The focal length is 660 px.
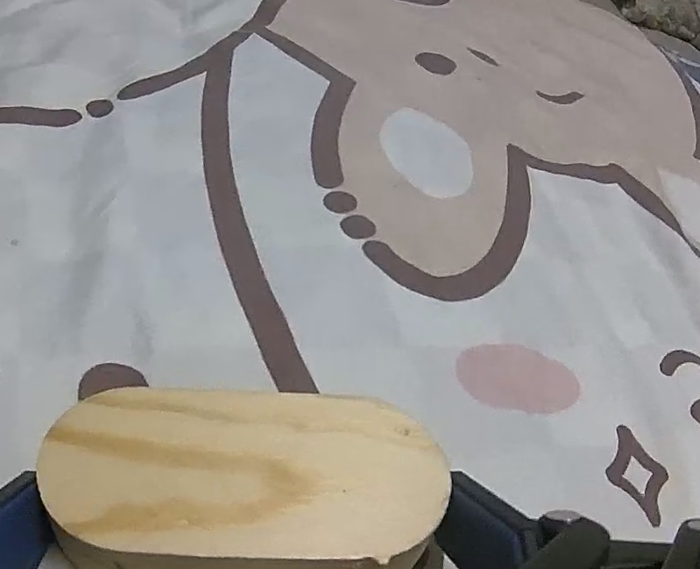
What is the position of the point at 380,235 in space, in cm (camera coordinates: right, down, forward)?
(1.1, -1.7, 23.3)

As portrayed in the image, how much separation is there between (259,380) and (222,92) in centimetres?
15.2

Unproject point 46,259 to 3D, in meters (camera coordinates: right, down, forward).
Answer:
(-0.094, -0.009, 0.188)

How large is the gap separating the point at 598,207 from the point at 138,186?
204 mm

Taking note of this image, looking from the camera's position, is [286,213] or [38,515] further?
[286,213]

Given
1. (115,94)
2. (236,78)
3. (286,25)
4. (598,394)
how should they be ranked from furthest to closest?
(286,25) > (236,78) > (115,94) > (598,394)

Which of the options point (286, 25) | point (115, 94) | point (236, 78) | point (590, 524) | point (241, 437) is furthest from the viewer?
point (286, 25)

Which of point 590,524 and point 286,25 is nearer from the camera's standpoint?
point 590,524

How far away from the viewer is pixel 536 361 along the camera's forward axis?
0.21 meters

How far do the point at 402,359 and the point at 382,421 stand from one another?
5.6cm

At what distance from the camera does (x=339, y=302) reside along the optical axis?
20.5cm

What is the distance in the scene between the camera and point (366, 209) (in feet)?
0.79

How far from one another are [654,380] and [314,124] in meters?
0.17

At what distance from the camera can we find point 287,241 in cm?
21.9

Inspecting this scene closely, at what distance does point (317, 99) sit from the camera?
289 millimetres

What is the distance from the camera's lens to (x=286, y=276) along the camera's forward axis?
0.680 feet

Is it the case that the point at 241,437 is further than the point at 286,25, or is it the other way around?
the point at 286,25

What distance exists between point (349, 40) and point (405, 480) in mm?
274

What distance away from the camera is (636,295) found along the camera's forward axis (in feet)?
0.84

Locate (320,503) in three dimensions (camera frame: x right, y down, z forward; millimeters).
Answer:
(-5, 43, 125)

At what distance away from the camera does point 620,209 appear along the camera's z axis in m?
0.30

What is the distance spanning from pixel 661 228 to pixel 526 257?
0.319 ft

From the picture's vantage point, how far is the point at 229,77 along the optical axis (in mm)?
287
